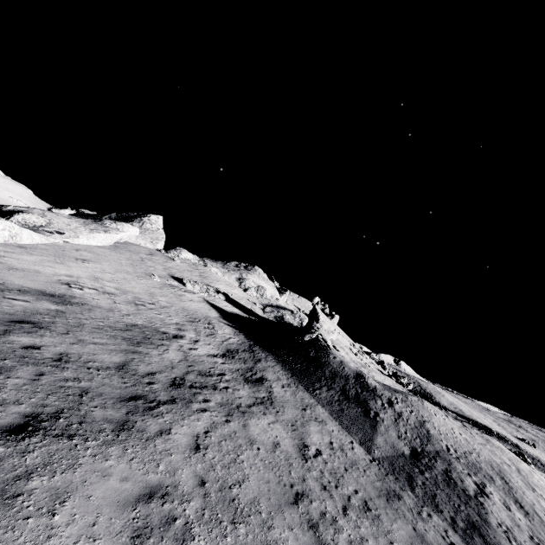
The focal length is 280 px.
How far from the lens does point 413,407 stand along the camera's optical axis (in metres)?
18.2

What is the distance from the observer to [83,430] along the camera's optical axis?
6.71 metres

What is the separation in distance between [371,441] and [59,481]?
12.6 meters

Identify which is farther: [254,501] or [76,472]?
[254,501]

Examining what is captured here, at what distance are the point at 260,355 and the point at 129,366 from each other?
10437mm

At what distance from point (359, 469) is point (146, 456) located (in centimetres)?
811

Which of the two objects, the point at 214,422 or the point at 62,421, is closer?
the point at 62,421

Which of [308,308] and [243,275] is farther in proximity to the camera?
[308,308]

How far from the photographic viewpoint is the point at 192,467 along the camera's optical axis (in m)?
6.98

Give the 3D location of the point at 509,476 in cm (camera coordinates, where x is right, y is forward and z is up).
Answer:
(1286, 1488, -1111)

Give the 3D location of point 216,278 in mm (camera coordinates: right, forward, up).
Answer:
(-8337, 41554, -963)

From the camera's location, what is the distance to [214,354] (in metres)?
17.5

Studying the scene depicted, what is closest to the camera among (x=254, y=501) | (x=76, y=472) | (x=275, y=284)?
(x=76, y=472)

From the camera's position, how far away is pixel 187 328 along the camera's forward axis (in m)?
20.0

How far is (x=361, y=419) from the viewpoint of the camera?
14927 millimetres

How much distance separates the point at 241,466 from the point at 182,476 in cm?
194

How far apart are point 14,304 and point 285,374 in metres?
14.4

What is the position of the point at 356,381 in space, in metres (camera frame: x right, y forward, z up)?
(5.89, 19.21, -7.68)

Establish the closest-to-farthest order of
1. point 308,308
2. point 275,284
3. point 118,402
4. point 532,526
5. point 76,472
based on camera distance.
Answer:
point 76,472 < point 118,402 < point 532,526 < point 275,284 < point 308,308

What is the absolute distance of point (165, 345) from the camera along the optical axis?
15.4 m

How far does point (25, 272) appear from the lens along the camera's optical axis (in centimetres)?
1590

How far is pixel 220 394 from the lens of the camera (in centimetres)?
1223

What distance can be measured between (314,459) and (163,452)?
5618mm
